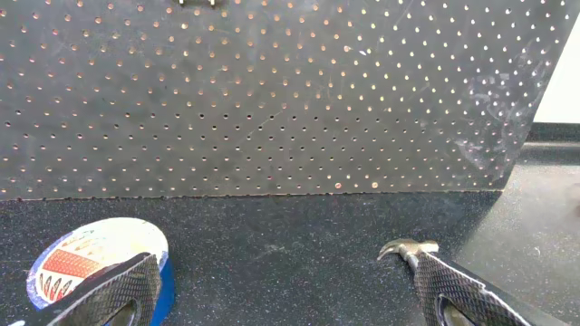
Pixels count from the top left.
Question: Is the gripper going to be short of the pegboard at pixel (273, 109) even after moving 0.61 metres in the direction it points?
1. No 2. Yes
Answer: 1

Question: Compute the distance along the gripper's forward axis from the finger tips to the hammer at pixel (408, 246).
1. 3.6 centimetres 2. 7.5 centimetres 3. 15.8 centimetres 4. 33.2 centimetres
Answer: 3

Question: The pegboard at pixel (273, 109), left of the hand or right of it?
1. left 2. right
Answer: 1

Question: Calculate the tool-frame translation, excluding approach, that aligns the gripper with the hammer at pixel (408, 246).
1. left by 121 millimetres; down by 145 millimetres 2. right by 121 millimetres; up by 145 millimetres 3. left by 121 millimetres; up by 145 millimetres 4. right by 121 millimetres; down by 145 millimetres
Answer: 4

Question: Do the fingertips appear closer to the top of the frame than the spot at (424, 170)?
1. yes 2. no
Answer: 2

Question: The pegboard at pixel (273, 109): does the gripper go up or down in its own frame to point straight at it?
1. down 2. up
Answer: 1

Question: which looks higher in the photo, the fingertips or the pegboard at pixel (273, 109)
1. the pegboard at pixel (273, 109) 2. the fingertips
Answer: 1

